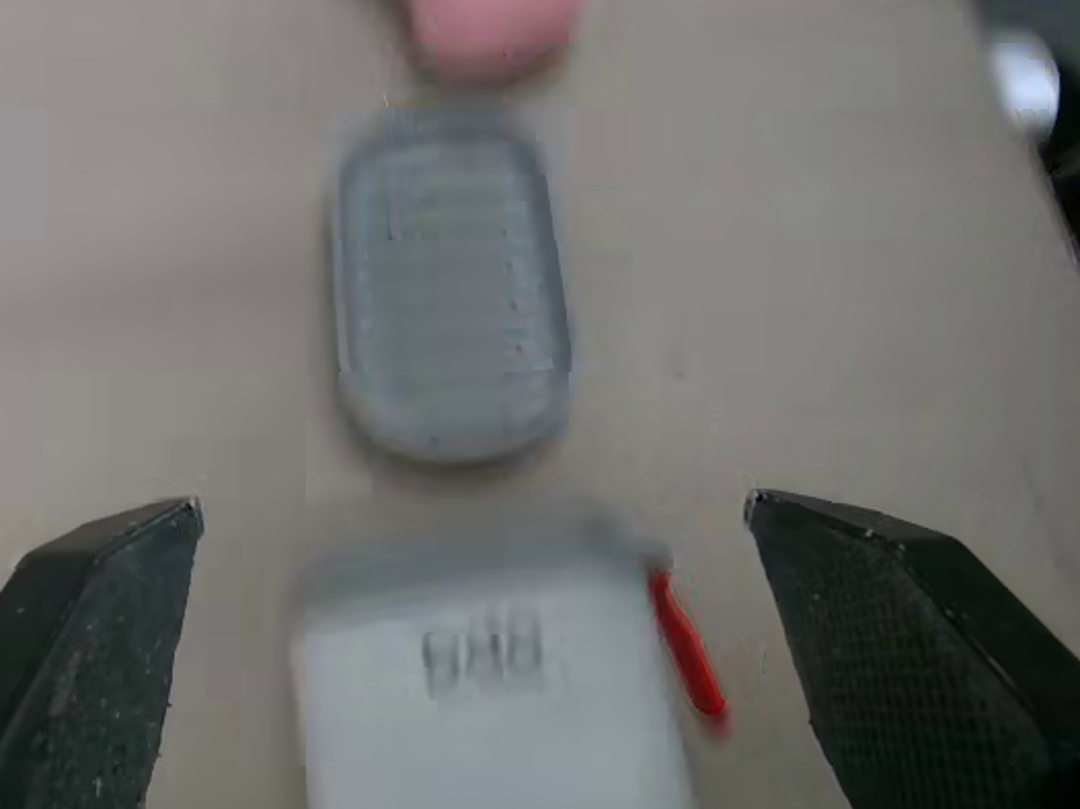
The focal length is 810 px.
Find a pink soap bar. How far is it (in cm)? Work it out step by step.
Location: (481, 27)
Opposite edges: (413, 28), (571, 28)
Span in the image = 571 - 413 = 158 px
Actual span ≈ 4.2 cm
Distance from the camera = focal length · actual span / span in the image = 810 · 4.2 / 158 = 21.5 cm
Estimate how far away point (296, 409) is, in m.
0.18
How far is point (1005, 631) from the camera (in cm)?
6.5
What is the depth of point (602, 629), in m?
0.12
